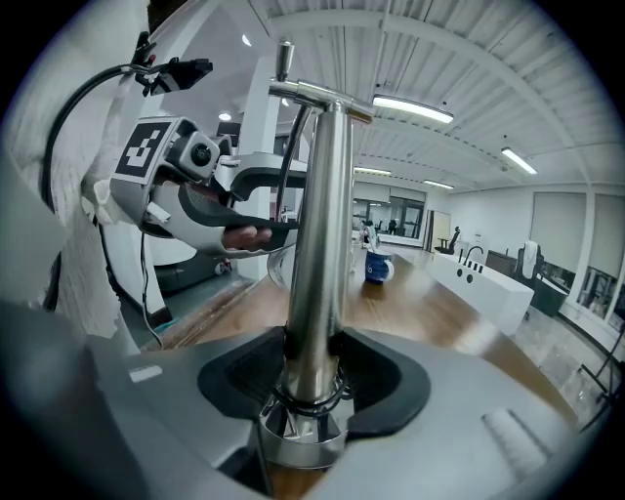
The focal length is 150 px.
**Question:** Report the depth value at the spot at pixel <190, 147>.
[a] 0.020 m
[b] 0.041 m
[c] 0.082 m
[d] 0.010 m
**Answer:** [c] 0.082 m

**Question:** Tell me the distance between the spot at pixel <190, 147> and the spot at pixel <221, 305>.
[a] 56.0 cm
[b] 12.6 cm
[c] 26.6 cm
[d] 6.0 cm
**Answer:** [c] 26.6 cm

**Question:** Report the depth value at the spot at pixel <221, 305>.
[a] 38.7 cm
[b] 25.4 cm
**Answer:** [b] 25.4 cm

